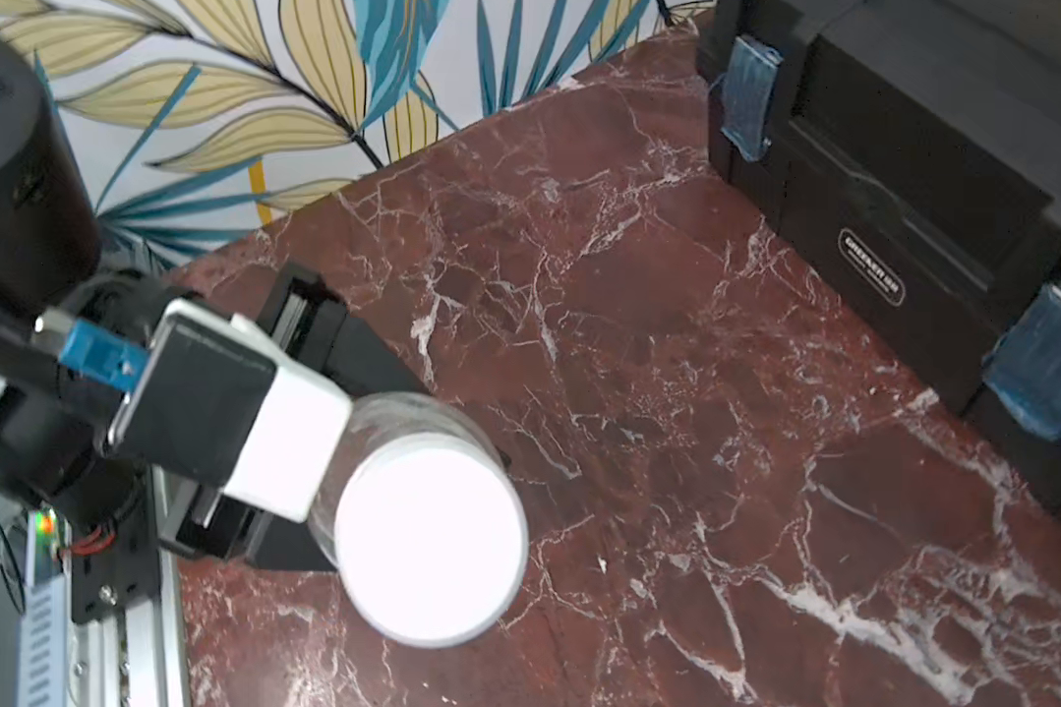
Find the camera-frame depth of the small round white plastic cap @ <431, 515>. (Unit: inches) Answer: 5.0 in.
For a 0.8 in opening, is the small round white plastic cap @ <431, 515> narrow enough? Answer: No.
